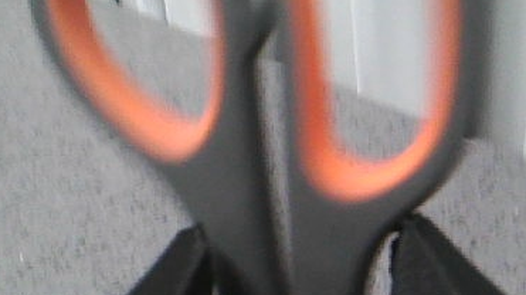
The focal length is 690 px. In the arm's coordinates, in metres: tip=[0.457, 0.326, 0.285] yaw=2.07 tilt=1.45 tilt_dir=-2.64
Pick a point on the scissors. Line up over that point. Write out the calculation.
Scissors: at (251, 186)
Spot straight below the gripper: (310, 273)
Error right in the picture ≈ -0.007 m
Error up in the picture ≈ -0.002 m
Picture right, in the arm's axes = (cos(yaw), sin(yaw)) = (cos(2.07), sin(2.07)) = (-0.479, 0.878)
Picture up, in the arm's axes = (-sin(yaw), cos(yaw)) = (-0.878, -0.479)
Move = error right × picture right + error up × picture up = -0.007 × (-0.479, 0.878) + (-0.002) × (-0.878, -0.479) = (0.005, -0.005) m
New position = tip + move = (0.457, 0.326) + (0.005, -0.005) = (0.462, 0.321) m
Length of the move = √(0.005² + (-0.005)²) = 0.007 m
Already lined up (within 0.02 m)? 0.007 < 0.02, so yes
